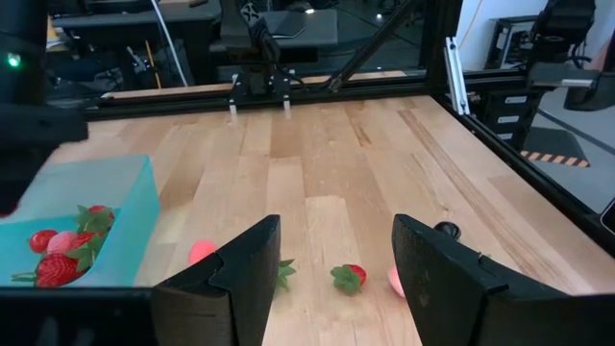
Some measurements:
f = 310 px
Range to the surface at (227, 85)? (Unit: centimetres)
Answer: The surface at (227, 85) sits about 74.5 centimetres away.
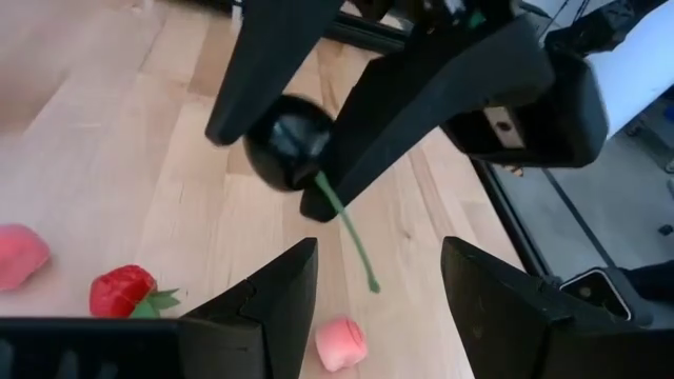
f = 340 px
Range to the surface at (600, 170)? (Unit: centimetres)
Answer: The surface at (600, 170) sits about 254.2 centimetres away.
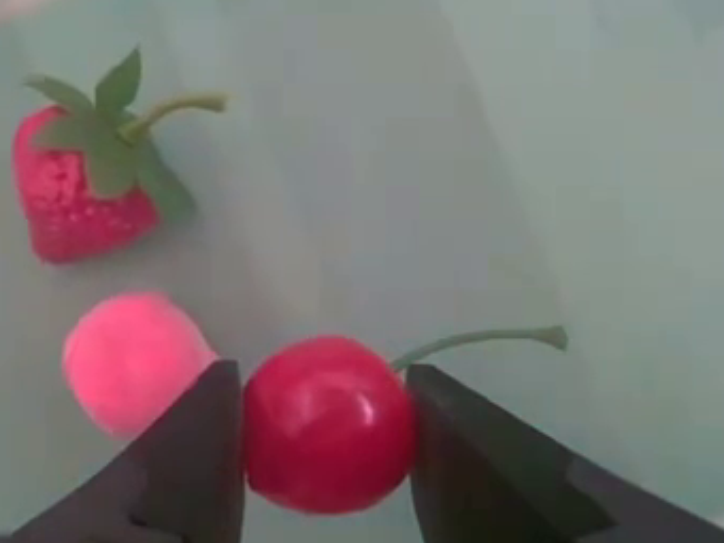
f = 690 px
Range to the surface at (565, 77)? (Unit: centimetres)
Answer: The surface at (565, 77) sits about 16.8 centimetres away.
